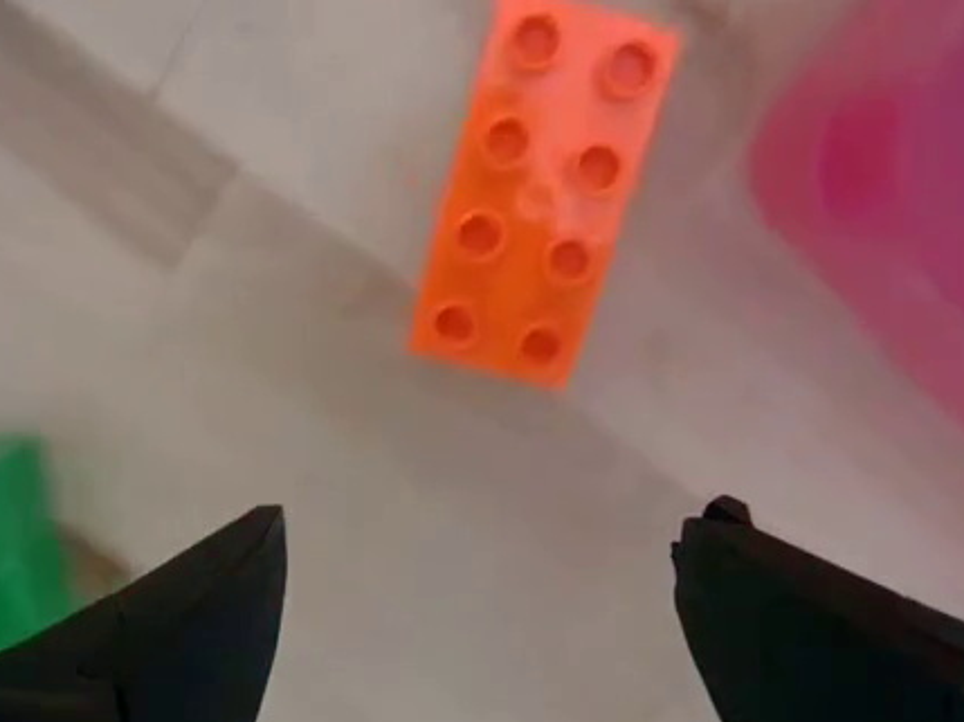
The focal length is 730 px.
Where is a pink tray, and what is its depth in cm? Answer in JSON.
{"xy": [962, 248], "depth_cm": 14.4}
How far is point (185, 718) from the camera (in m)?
0.071
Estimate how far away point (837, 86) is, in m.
0.136
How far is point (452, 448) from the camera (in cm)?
16.4
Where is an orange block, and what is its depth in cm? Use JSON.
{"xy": [547, 192], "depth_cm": 12.7}
